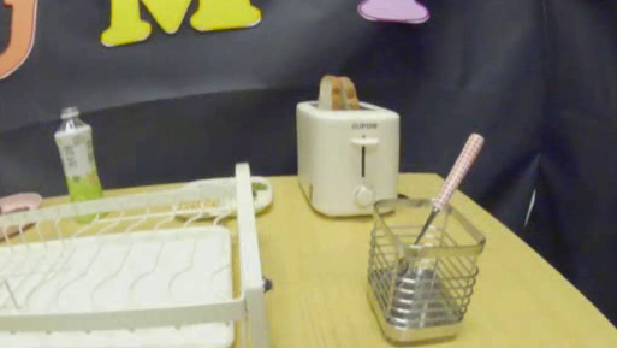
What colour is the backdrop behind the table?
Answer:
Very dark, nearly black
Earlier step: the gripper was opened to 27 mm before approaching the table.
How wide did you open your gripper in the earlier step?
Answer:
27 mm
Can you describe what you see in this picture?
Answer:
A wooden-topped table holds a white dish rack, a toaster with bread in it, a plastic bottle and a metal wire basket with a utensil inside, in front of a dark backdrop with colourful letters.
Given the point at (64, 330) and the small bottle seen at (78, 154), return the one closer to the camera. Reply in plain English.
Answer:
The closer one is the point at (64, 330).
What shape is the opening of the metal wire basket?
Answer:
It is roughly square with rounded corners.
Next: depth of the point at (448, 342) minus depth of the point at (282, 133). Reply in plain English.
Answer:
Close to -0.529 meters.
